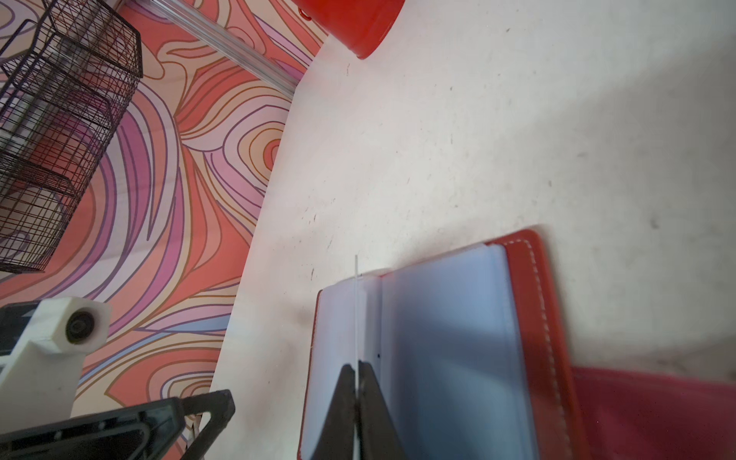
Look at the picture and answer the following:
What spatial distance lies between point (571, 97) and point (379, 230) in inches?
4.46

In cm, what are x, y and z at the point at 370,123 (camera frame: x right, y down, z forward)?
(1.6, -9.2, 24.1)

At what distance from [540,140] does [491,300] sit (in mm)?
65

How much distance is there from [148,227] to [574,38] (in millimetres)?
620

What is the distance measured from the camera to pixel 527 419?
0.07m

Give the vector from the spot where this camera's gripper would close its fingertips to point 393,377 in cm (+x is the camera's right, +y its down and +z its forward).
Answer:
(2.0, 1.4, 2.6)

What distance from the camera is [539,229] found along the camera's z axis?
95 mm

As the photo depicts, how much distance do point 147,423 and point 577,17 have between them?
25.5cm

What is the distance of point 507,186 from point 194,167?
60.7 cm

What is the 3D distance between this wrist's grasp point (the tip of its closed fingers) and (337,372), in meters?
0.06

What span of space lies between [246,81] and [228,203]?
0.30 m

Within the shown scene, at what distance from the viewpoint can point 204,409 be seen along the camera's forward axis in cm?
16.8

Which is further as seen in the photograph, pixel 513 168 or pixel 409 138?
pixel 409 138

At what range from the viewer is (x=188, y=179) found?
21.34 inches

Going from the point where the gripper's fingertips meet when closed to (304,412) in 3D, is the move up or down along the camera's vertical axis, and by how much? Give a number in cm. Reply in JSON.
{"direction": "down", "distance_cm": 5.8}

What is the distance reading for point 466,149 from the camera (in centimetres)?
13.5

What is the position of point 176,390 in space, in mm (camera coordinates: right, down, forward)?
(-321, 277, 471)

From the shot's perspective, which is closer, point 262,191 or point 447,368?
point 447,368

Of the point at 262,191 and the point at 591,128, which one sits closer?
the point at 591,128

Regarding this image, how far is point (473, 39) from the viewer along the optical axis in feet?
0.51

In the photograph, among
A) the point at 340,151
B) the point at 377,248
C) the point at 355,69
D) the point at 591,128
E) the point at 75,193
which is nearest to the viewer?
the point at 591,128

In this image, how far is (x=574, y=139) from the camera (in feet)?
0.31

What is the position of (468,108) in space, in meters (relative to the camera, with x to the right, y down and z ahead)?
(0.064, -0.063, 0.143)

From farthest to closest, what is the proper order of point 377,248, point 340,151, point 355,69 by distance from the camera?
point 355,69, point 340,151, point 377,248

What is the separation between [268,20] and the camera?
0.57 meters

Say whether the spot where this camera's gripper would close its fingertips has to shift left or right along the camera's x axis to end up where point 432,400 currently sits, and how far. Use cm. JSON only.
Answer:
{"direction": "right", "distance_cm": 3.2}

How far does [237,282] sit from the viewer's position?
1.828ft
